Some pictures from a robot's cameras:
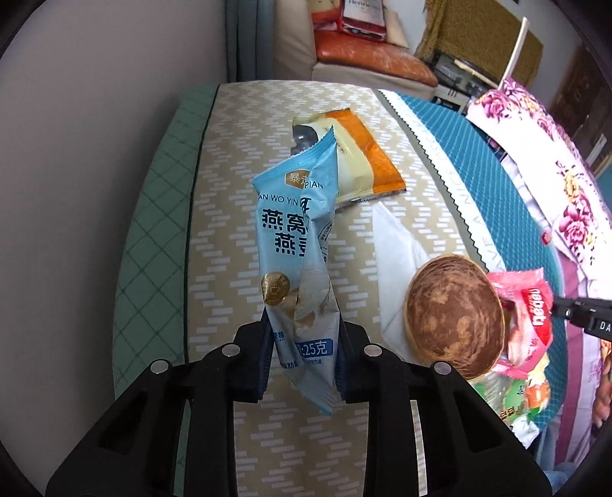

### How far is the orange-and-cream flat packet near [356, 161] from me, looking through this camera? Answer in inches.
8.2

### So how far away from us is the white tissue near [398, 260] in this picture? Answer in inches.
7.7

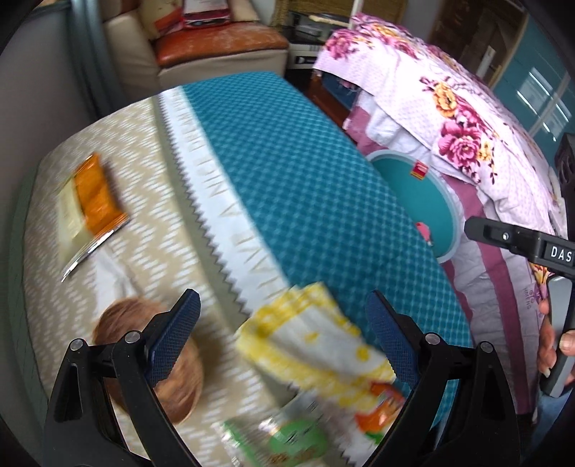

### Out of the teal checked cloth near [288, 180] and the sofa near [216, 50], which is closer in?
teal checked cloth

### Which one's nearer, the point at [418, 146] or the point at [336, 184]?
point at [336, 184]

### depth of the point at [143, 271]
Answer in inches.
7.0

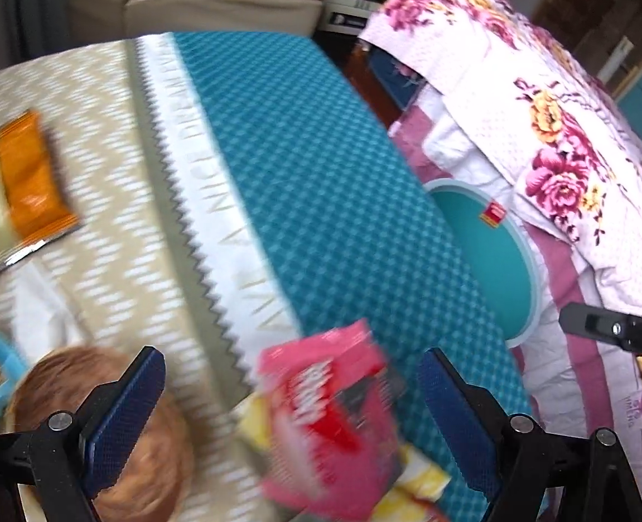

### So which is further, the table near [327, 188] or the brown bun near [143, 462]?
table

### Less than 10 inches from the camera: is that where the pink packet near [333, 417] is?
yes

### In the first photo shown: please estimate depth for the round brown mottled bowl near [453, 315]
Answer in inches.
6.7

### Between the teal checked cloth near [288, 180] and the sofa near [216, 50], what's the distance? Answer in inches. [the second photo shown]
36.4

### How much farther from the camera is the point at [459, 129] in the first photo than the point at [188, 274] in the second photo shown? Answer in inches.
6.3

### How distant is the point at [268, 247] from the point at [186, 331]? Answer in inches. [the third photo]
3.2

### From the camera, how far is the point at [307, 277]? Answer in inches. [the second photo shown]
7.7

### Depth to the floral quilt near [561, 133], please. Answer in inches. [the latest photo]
17.0

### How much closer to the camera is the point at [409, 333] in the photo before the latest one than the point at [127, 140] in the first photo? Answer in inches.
6.3

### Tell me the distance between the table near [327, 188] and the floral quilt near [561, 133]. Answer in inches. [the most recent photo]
17.5

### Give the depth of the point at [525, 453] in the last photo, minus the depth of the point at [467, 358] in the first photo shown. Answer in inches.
-3.2

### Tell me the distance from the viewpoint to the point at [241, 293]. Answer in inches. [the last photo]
8.5

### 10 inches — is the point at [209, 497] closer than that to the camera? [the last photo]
yes

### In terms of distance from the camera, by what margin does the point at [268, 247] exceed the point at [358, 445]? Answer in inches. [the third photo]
4.3

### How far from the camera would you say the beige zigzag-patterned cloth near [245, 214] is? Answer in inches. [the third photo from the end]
8.1

